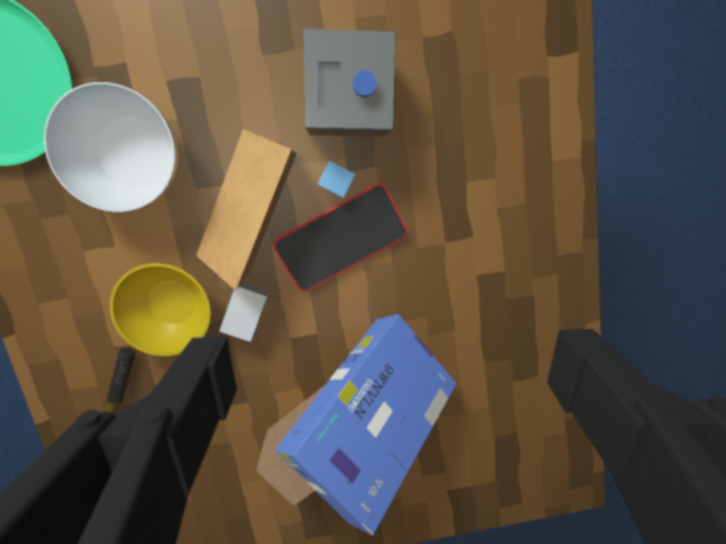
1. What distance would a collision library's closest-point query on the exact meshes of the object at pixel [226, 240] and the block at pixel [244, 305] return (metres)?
0.007 meters.
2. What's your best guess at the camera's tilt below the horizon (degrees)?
77 degrees.
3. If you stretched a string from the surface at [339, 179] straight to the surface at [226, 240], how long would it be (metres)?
0.137 meters.
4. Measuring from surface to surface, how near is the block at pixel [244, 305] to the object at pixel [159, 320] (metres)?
0.014 meters.
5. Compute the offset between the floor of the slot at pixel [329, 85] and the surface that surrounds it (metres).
0.004 meters.
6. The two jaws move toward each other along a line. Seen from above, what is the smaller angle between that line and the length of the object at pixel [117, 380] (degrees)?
69 degrees.
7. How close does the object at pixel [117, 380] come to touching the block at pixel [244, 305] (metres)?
0.109 meters.
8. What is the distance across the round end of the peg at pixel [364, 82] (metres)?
0.021 meters.
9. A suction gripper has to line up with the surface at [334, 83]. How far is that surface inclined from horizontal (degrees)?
0 degrees.
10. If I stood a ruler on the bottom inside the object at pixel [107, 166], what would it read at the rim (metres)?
0.047 meters.
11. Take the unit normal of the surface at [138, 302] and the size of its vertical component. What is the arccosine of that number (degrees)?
46 degrees.
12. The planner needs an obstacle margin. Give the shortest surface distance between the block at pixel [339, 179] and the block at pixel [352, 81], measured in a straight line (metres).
0.028 meters.
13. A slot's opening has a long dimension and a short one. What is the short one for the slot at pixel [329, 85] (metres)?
0.021 meters.
